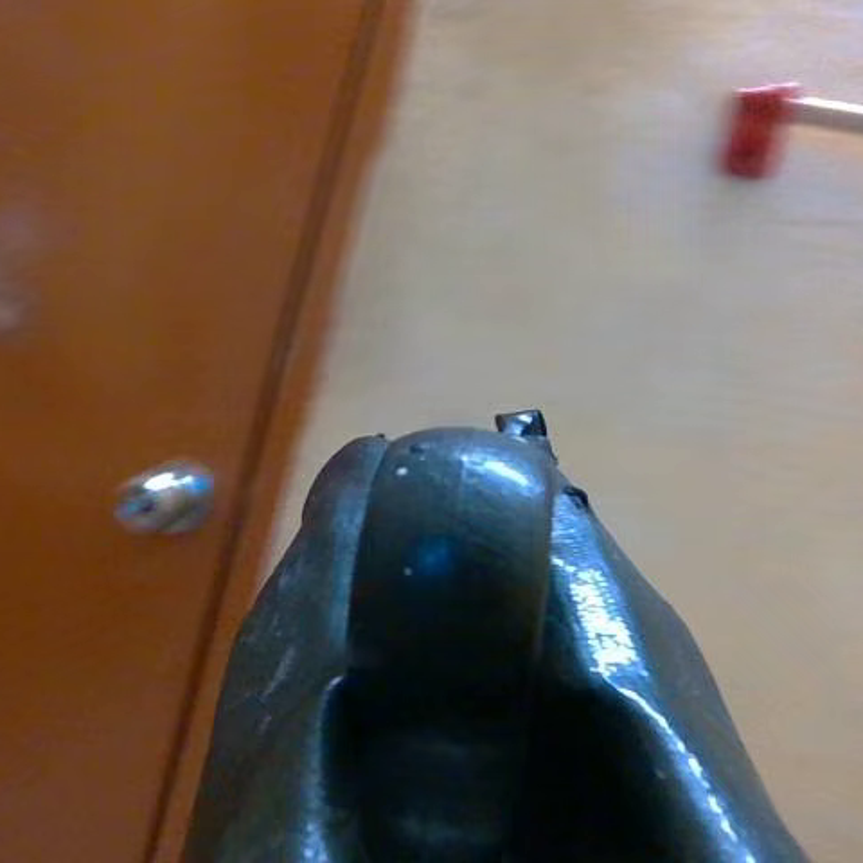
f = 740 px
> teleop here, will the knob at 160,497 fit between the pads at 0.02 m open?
no
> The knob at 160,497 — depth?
approx. 59.0 cm
